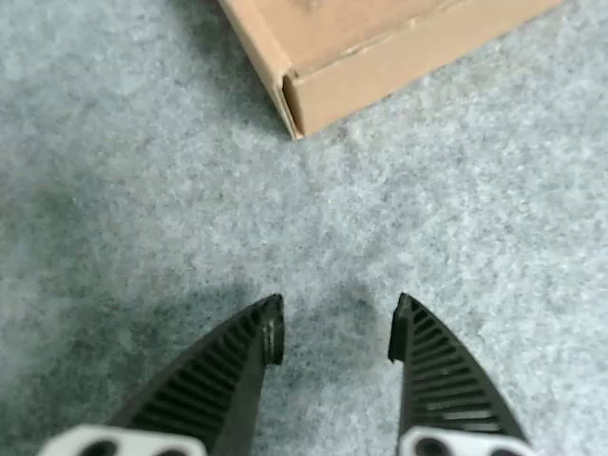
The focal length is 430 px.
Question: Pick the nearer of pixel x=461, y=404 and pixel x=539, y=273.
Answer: pixel x=461, y=404

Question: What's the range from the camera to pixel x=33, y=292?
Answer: approximately 14.2 centimetres

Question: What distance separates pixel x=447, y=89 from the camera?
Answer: approximately 14.5 centimetres

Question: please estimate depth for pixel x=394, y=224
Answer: approximately 13.8 centimetres

